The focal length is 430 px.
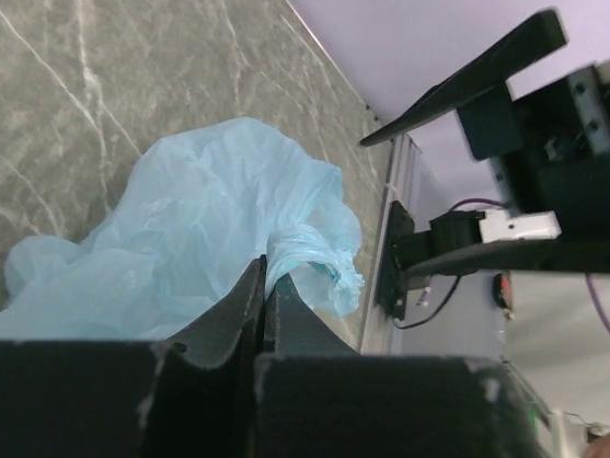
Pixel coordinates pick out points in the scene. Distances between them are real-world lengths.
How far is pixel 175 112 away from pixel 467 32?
504 millimetres

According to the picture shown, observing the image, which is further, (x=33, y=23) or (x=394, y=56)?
(x=394, y=56)

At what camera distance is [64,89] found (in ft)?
1.105

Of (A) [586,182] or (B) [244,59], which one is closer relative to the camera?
(A) [586,182]

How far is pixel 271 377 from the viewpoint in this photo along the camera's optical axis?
0.108 feet

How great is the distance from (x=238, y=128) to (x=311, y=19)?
447 millimetres

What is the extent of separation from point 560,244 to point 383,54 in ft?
1.951

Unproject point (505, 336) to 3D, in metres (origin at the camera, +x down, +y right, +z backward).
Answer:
(0.257, 0.476, -1.040)

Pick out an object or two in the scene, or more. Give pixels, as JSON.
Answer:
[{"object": "bag", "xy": [306, 252]}]

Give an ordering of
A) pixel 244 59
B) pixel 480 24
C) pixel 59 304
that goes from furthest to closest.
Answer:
pixel 480 24 → pixel 244 59 → pixel 59 304

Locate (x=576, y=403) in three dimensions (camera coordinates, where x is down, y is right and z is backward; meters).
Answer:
(0.520, 0.808, -1.309)

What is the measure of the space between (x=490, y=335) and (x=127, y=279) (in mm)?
896

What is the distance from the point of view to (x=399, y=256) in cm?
67.3

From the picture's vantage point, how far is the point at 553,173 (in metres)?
0.244

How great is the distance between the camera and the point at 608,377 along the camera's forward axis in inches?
49.59

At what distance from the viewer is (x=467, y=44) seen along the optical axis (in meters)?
0.693

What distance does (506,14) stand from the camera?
2.115 ft

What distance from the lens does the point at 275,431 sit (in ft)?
0.099
